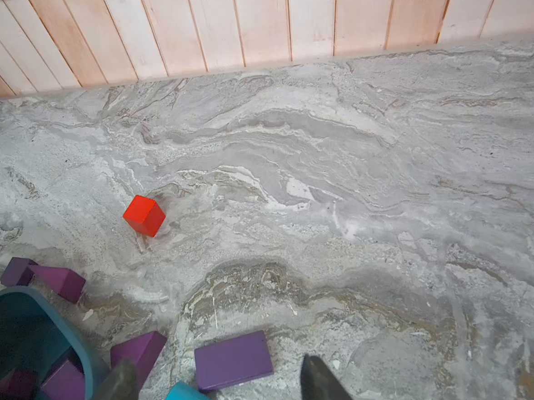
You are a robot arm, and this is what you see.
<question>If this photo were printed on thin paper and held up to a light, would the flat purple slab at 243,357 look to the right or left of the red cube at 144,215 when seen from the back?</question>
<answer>left</answer>
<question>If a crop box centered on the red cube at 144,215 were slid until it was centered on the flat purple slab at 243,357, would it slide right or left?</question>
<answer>right</answer>
